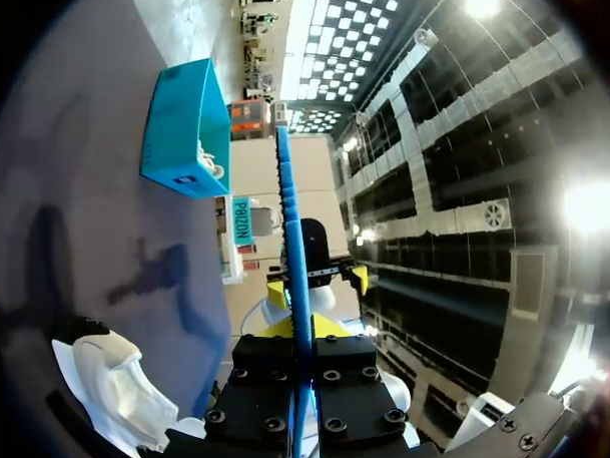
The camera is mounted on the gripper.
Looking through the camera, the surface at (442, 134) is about 407 cm away.
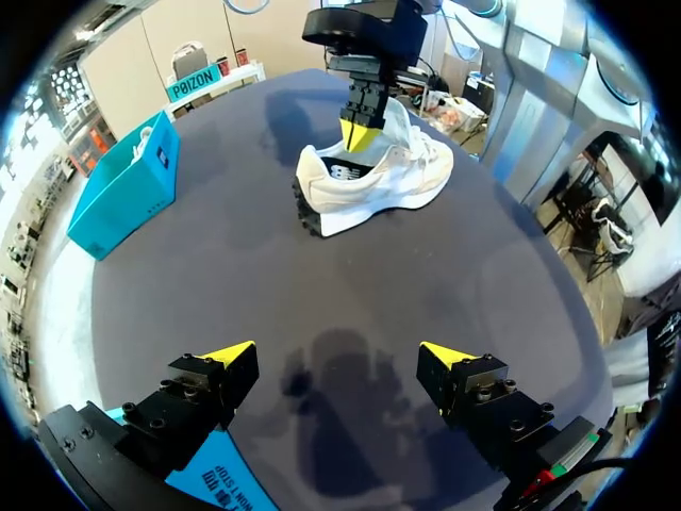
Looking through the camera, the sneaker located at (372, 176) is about 25 cm away.
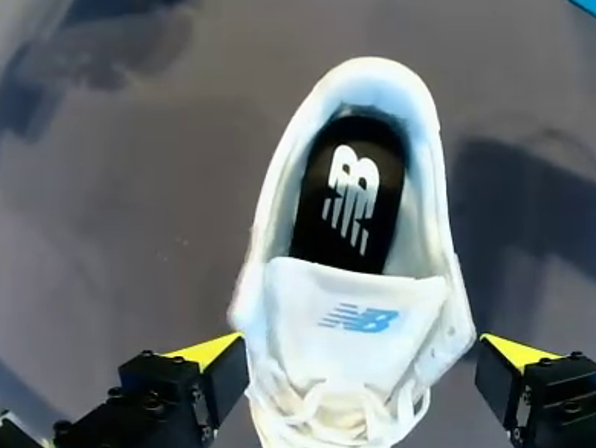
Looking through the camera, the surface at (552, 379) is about 5 cm away.
